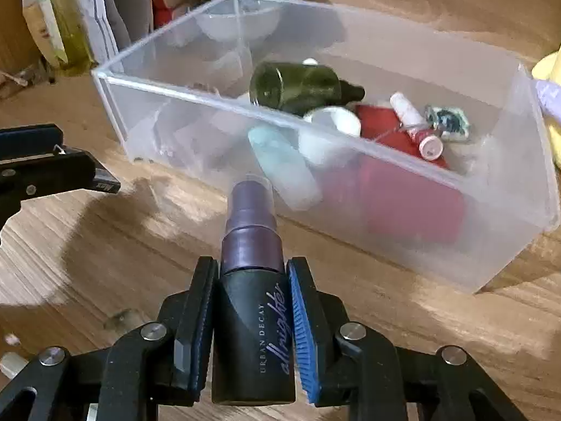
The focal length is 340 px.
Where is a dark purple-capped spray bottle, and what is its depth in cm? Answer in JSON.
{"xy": [253, 370], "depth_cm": 8.3}
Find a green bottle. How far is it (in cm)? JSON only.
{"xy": [295, 88], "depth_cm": 20.8}
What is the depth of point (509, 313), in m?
0.134
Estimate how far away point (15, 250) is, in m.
0.193
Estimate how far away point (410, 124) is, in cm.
20.7
